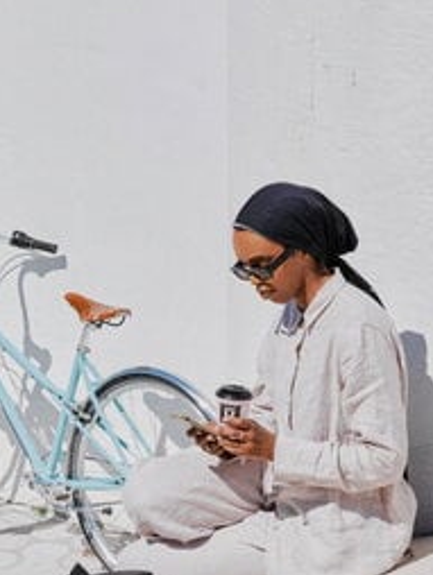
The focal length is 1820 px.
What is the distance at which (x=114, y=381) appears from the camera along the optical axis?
5.89m

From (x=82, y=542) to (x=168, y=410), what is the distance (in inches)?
24.8

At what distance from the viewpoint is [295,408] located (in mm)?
4230

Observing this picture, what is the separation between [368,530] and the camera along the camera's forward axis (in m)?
4.29

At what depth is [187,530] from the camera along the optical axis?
14.7ft

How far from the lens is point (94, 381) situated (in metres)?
6.05

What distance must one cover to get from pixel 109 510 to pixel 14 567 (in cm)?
38

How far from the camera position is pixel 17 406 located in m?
6.49

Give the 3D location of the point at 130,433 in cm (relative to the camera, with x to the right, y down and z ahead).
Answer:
(-29, 50, 620)

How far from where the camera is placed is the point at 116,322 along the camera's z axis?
611 cm

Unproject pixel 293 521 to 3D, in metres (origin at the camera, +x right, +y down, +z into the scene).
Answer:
(0.18, 0.55, 4.33)

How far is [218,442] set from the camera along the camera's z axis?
415 cm

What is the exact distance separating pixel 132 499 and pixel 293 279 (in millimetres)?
716

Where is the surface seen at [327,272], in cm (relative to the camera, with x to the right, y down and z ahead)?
(26, -3, 427)

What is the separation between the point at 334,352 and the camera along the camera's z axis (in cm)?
416
